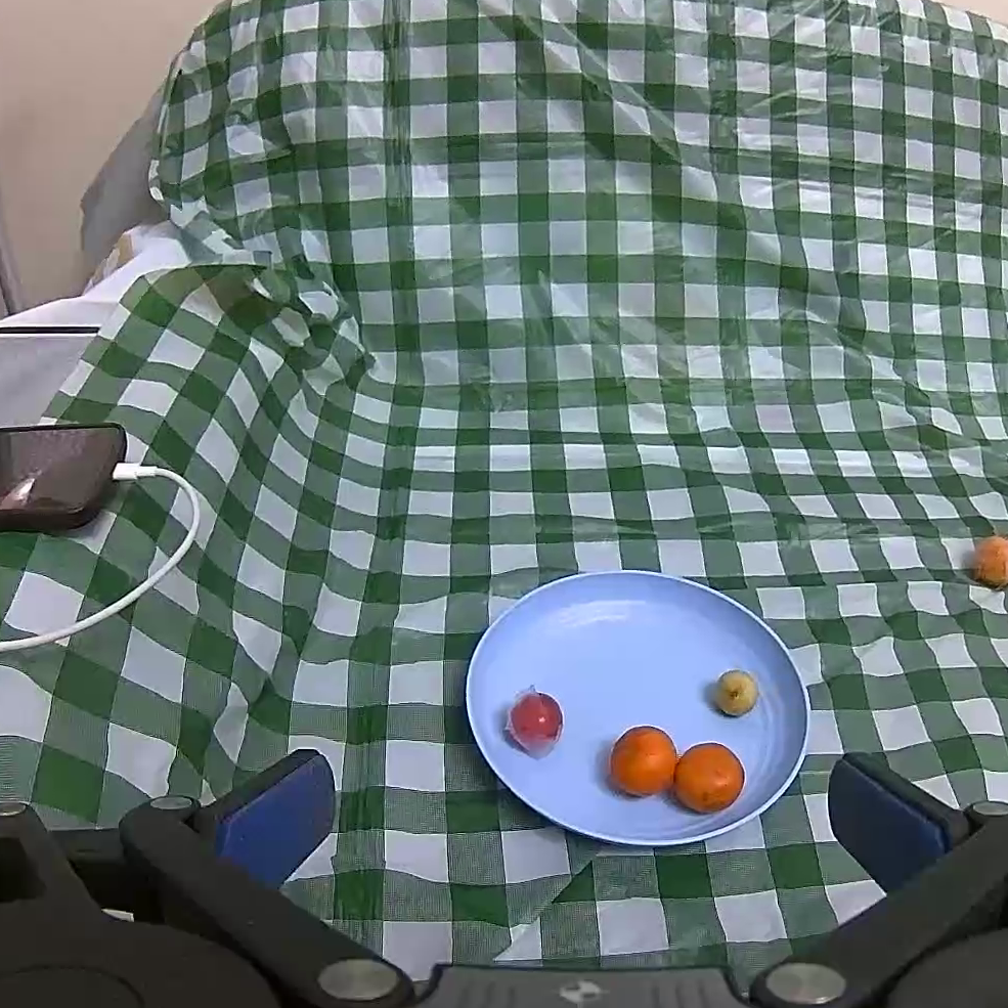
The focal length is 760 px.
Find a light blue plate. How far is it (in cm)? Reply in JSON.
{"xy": [628, 650], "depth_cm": 48.1}
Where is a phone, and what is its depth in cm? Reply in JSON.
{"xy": [32, 479], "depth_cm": 30.4}
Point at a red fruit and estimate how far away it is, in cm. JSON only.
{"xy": [537, 719], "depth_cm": 41.3}
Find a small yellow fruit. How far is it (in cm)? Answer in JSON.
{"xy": [737, 692], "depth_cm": 44.5}
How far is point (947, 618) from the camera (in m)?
0.525
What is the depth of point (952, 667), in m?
0.487
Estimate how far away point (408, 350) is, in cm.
66.5
